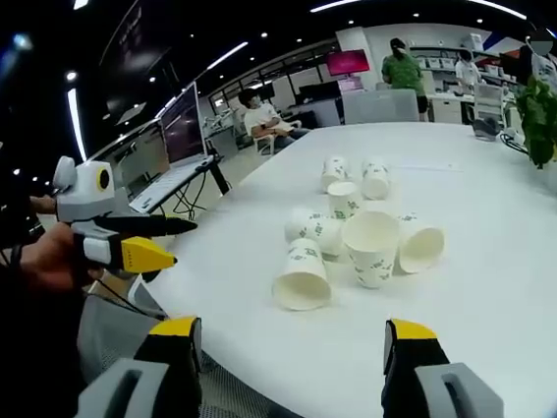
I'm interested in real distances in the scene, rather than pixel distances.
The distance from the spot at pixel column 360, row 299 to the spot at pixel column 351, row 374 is 103 mm.
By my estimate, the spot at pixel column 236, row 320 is 275 mm from the camera.
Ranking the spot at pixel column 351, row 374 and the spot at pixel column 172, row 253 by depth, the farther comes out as the spot at pixel column 172, row 253.
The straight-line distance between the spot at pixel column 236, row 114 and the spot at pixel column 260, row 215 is 5598 mm.
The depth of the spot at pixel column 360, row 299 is 238 mm.
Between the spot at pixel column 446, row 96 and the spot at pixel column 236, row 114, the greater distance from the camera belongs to the spot at pixel column 236, row 114.
